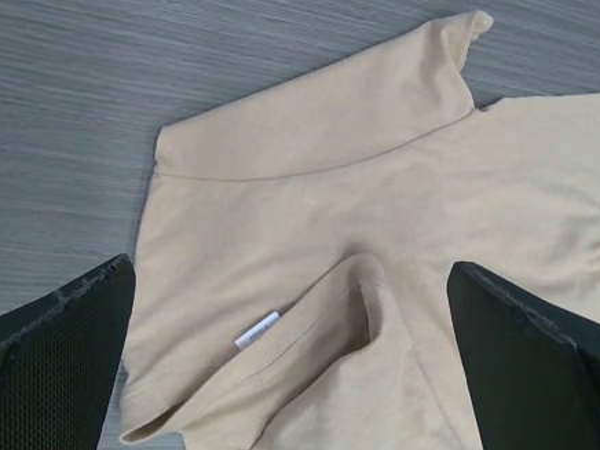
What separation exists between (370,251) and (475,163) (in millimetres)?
100

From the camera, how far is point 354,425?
0.312m

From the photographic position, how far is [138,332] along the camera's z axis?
311 mm

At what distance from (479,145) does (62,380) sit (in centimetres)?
33.1

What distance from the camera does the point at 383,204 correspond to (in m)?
0.352

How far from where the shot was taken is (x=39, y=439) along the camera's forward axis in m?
0.095

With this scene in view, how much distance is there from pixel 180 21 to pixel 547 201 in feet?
0.928

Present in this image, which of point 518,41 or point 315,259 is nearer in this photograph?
point 315,259

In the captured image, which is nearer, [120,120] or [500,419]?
[500,419]

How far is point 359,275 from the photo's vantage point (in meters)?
0.345

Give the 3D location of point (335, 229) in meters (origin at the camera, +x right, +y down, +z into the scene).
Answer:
(0.022, 0.002, 0.343)

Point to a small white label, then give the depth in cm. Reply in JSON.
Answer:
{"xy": [256, 332], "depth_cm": 33.1}

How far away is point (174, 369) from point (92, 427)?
20.4cm

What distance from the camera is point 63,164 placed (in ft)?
0.978

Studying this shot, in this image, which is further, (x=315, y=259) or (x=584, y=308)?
(x=584, y=308)

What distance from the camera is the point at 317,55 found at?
13.38 inches

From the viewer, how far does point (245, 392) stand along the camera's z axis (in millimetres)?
329

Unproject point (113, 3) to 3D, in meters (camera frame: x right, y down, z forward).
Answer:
(-0.107, -0.127, 0.304)
